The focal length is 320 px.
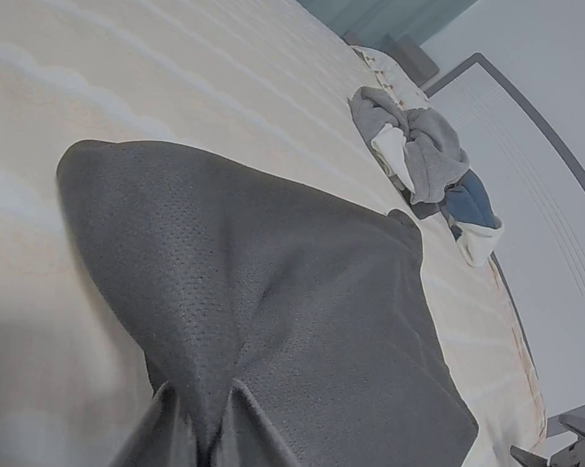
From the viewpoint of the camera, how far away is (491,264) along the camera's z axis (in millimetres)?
1098

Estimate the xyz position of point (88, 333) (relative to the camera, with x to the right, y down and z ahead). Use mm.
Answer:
(-64, 34, 88)

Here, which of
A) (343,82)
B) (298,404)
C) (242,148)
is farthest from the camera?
(343,82)

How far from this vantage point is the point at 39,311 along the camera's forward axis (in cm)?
7.8

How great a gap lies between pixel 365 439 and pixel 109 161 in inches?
6.93

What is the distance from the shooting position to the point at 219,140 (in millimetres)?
201

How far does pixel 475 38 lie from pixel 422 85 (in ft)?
1.232

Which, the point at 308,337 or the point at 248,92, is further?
the point at 248,92

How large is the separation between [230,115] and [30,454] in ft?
0.748

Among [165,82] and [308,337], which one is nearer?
[308,337]

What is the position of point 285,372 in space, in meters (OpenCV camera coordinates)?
(-0.001, 0.062, 0.139)

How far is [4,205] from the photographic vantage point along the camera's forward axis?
3.23 inches

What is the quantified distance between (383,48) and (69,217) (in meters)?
1.947

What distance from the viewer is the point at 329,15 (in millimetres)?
1411

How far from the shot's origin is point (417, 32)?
5.215 ft

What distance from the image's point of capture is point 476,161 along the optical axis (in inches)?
49.18

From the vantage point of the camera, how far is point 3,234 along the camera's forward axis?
0.078 metres

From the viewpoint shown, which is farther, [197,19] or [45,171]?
[197,19]

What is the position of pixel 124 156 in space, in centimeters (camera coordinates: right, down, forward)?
(-5.9, -2.8, 10.2)

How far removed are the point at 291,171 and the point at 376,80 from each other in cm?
107.9

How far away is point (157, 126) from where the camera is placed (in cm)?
16.2

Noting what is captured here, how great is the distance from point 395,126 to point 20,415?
0.582 metres

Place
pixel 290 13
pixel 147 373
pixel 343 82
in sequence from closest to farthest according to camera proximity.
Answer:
1. pixel 147 373
2. pixel 343 82
3. pixel 290 13
